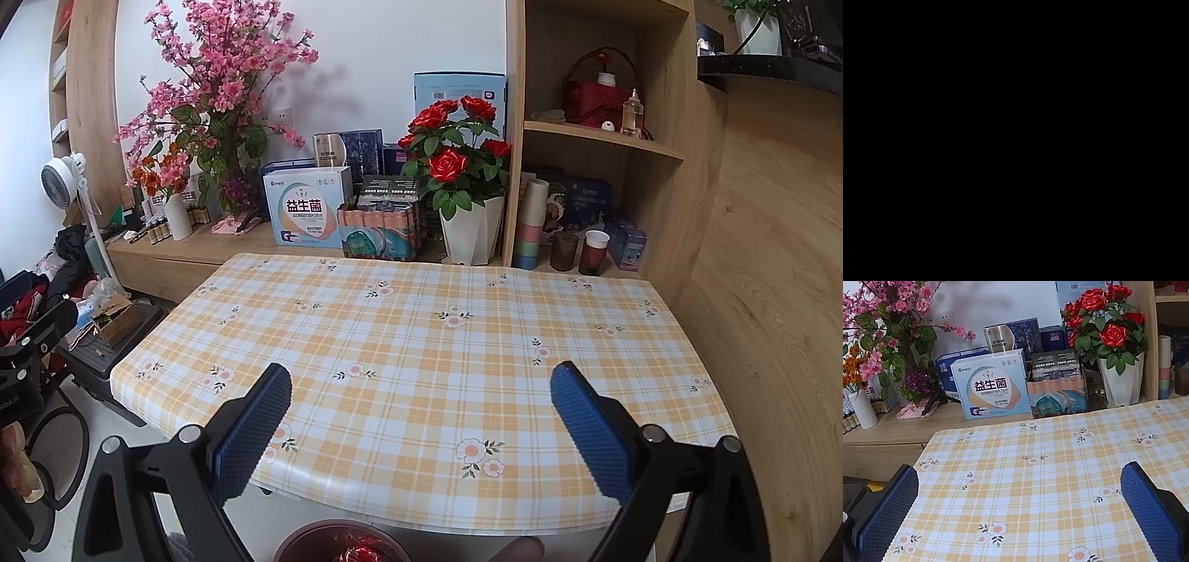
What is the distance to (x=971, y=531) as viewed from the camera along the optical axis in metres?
0.483

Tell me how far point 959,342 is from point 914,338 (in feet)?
0.743

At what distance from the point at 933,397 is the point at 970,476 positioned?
64.1cm

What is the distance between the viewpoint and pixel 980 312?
1067 mm

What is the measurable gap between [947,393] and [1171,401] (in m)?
0.980

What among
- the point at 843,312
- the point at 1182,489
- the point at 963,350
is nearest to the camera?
the point at 1182,489

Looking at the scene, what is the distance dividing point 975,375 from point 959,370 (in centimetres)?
6.3

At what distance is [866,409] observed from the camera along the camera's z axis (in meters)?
1.111

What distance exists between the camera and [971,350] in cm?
110.3

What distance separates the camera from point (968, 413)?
99.8cm

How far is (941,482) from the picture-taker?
643mm

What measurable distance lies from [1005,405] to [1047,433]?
25.7 cm

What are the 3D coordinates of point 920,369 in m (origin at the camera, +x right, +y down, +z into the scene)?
(-0.461, -0.239, 1.127)

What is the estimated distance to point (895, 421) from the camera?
3.763 feet

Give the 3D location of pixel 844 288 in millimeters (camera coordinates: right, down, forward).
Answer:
(-1003, -733, 1056)

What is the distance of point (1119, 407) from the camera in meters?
0.853

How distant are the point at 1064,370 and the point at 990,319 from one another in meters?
0.442

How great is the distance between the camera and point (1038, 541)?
1.432 ft

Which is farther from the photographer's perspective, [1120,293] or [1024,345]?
[1024,345]

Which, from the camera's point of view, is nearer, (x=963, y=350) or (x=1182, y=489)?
(x=1182, y=489)

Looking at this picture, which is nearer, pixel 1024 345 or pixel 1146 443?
pixel 1146 443

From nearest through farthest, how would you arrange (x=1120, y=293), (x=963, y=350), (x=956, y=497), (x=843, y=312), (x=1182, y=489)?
(x=1182, y=489)
(x=956, y=497)
(x=1120, y=293)
(x=843, y=312)
(x=963, y=350)

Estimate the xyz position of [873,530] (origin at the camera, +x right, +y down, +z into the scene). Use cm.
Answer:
(-4.5, 3.7, 6.6)
